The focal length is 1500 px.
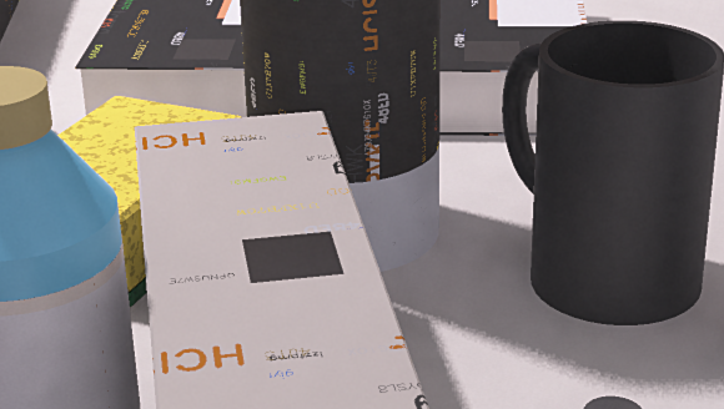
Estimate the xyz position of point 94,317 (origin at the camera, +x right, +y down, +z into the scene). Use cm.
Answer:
(-7.8, 3.3, 43.5)

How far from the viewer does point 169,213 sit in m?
0.473

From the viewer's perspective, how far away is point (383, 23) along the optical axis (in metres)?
0.538

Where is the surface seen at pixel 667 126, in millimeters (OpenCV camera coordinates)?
(104, -27, 509)

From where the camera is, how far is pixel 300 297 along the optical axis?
0.425m

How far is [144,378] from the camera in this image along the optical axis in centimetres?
52.1

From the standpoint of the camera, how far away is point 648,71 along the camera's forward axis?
563mm

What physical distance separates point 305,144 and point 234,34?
0.223m

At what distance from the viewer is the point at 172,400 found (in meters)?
0.380

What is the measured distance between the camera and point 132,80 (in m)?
0.696

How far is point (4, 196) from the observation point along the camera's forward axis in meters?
0.415

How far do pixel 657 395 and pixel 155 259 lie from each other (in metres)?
0.178

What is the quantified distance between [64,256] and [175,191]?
0.240ft

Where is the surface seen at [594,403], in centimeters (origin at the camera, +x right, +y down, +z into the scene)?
(7.8, 6.7, 49.8)

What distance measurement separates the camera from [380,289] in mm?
428
